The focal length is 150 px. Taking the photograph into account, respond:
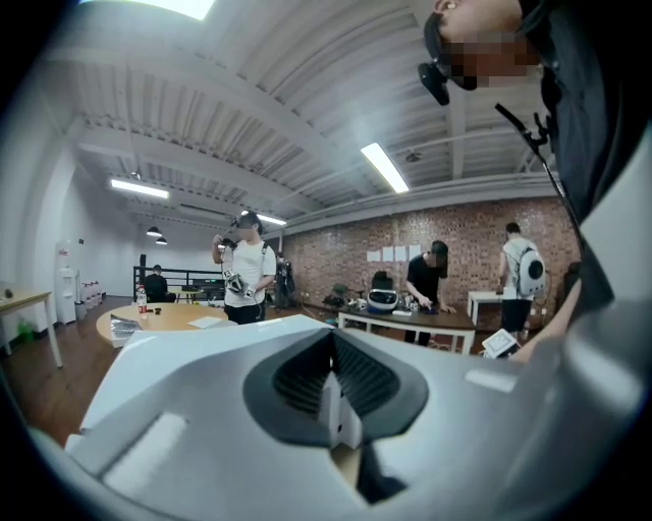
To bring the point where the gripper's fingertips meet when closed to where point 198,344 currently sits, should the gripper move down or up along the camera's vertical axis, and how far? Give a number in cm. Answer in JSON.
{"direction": "down", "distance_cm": 11.5}

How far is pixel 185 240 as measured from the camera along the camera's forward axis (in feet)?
12.09

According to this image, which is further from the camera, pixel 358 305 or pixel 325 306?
pixel 325 306

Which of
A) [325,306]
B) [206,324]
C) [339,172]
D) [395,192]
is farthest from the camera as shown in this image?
[325,306]

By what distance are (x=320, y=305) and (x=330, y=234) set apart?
1929 millimetres

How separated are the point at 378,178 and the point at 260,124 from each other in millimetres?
2257

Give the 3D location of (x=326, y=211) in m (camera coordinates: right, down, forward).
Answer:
(-0.033, -1.030, 3.577)

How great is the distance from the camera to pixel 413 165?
2.23m

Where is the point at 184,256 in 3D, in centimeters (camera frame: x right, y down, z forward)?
(-432.7, 8.2, 366.6)

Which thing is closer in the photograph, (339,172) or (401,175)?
(401,175)

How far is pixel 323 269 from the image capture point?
4.06 m

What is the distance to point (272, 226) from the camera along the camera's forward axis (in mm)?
5169

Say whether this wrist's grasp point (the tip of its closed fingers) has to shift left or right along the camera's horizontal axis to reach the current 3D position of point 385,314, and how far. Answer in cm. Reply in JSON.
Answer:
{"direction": "right", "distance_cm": 49.4}

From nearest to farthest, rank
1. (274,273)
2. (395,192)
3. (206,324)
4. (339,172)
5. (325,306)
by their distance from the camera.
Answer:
(206,324) < (274,273) < (339,172) < (395,192) < (325,306)

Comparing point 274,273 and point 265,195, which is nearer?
point 274,273

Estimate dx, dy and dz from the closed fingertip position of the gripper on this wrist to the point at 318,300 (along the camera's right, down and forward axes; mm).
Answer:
(-266, 1204, 3931)

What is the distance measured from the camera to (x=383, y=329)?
244.9cm

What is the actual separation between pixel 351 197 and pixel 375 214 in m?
0.81

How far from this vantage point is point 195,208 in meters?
3.23

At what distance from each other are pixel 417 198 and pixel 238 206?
455.9 centimetres

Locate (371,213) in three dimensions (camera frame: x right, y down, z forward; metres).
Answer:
(0.987, -0.938, 3.366)

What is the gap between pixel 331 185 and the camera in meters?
3.17

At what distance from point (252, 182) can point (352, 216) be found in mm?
2341

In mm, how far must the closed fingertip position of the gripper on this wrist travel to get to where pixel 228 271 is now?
1230

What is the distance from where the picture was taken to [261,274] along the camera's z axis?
130.5 cm

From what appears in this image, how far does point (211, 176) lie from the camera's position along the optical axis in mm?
2041

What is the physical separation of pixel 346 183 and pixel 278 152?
152.4 centimetres
